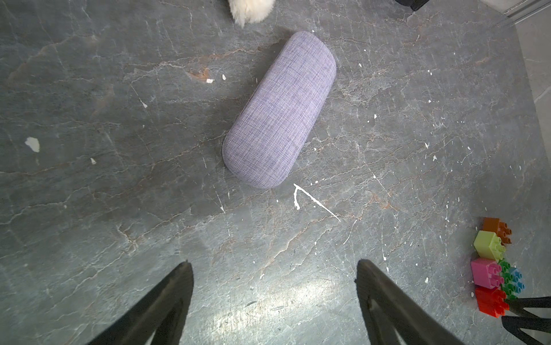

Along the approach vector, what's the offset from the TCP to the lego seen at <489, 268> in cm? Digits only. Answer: 12.9
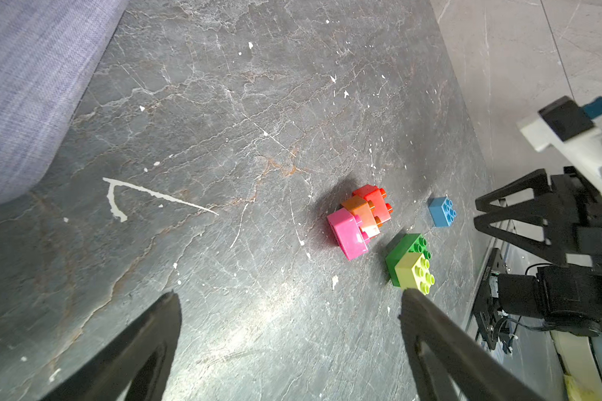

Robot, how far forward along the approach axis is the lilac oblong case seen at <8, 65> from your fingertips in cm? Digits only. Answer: 4.2
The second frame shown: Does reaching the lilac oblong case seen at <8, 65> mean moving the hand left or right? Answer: left
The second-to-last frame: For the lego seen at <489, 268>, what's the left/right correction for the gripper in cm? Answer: right by 32.2
